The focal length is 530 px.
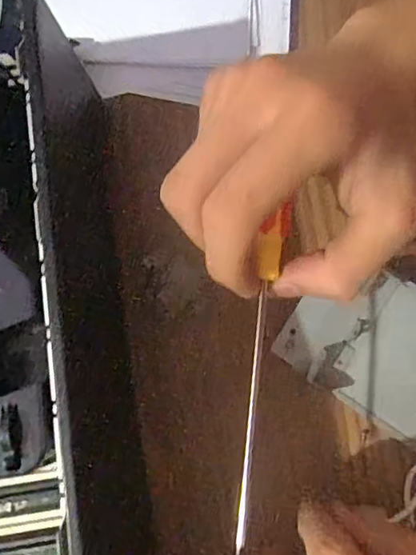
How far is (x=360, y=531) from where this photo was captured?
20.9 cm

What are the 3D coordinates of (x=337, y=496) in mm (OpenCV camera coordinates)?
(62, 104, 260)

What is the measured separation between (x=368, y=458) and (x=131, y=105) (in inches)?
8.71

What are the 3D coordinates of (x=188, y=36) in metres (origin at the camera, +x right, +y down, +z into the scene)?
(-0.011, -0.134, 0.289)

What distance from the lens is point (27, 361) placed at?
20.1 cm

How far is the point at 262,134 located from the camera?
0.538ft

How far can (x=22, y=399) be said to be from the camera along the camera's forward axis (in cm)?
20.0

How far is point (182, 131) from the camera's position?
29.4cm

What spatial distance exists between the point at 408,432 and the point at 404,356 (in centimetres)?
3.7

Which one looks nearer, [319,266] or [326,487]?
[319,266]

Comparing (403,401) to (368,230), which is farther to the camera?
(403,401)

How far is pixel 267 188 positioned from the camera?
159mm

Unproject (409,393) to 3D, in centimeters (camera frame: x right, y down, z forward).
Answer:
(9.8, 5.6, 25.8)

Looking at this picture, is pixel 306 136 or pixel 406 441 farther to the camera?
pixel 406 441

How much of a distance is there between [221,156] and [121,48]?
0.531 ft

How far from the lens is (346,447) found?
264 mm

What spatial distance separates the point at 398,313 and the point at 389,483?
0.081 meters

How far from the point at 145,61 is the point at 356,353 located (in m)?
0.195

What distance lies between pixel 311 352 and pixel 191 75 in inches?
6.42

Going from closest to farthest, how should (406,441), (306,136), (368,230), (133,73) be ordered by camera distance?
(306,136) < (368,230) < (406,441) < (133,73)

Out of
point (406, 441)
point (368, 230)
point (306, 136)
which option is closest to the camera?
point (306, 136)

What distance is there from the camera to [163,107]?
29.3 centimetres

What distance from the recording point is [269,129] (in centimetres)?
16.3
